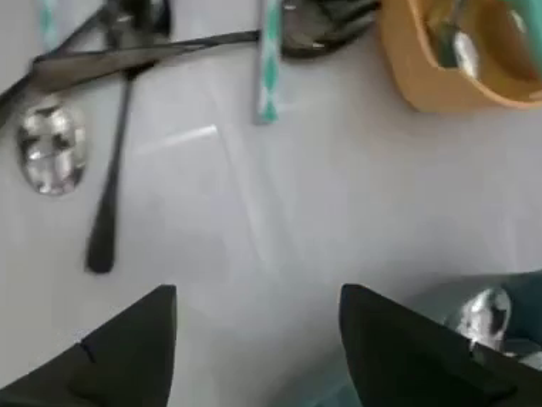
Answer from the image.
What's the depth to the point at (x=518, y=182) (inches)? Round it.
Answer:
roughly 13 inches
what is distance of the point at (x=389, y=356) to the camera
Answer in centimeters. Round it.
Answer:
roughly 8 centimeters
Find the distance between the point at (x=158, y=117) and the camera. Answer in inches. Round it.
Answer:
roughly 10 inches
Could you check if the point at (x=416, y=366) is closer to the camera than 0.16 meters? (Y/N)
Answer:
Y
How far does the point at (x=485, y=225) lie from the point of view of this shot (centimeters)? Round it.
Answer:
roughly 33 centimeters
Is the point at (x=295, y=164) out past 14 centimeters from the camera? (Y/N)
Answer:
Y
